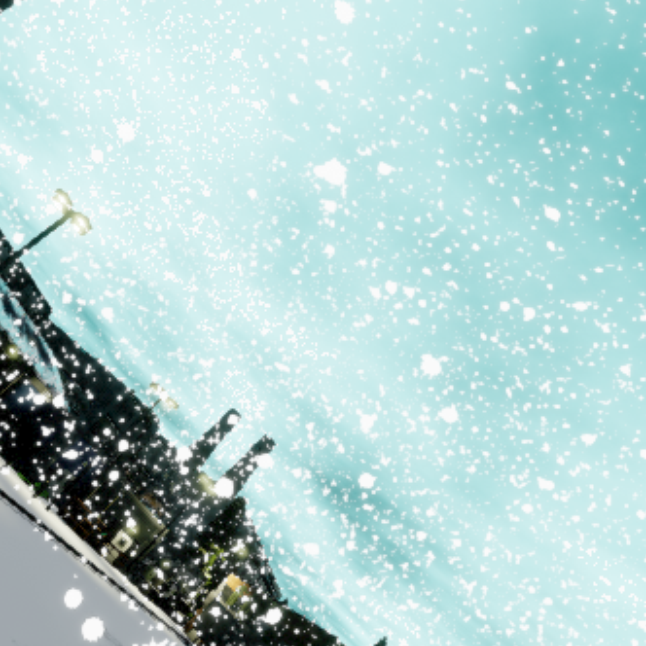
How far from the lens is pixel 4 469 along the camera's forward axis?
9.33 meters

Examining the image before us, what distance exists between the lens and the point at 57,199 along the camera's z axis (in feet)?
84.4

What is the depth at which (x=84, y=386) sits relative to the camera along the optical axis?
49061 millimetres

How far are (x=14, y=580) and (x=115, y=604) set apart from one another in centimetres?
1760

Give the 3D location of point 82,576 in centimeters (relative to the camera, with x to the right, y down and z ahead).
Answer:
(-1108, 1150, 2721)

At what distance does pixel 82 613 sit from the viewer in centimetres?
1931

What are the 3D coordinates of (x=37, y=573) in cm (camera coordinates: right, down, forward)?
(-882, 764, 1813)

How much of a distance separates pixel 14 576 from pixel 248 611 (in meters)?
56.5

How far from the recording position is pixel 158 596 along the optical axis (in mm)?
52834

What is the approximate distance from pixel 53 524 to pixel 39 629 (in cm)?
2127

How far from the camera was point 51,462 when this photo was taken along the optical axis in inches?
1805

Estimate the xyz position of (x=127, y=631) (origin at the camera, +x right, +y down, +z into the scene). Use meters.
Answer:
(-8.41, 12.95, 25.58)

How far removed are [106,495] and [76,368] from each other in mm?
11390

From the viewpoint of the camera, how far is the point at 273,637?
6473 centimetres

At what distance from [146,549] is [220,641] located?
32.0ft

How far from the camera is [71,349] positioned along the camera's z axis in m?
51.2

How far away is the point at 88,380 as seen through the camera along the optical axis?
4936cm
